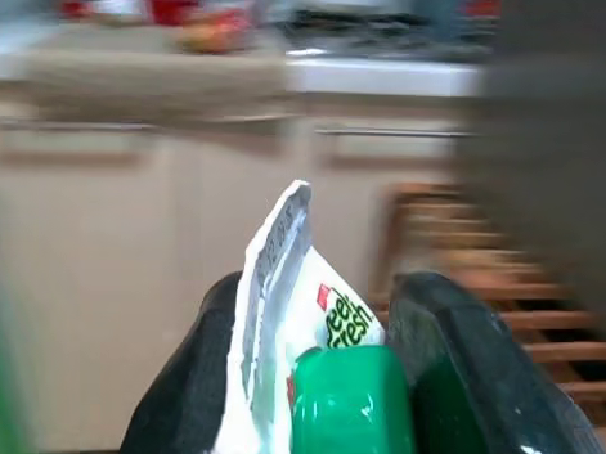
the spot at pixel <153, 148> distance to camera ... 70cm
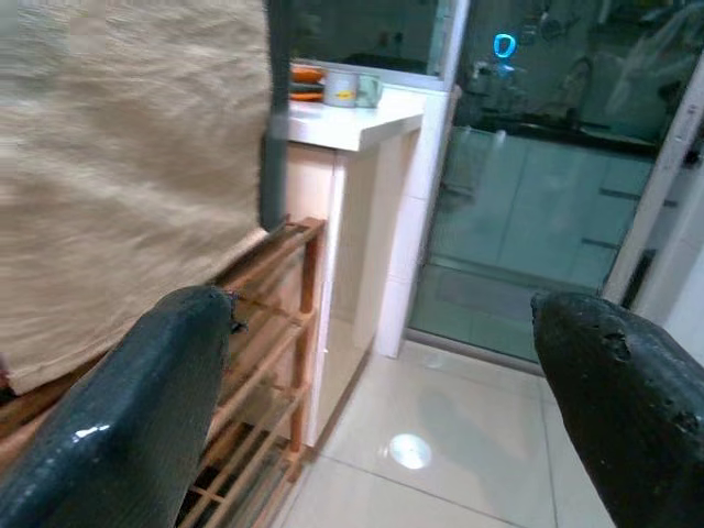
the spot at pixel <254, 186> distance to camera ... 54cm
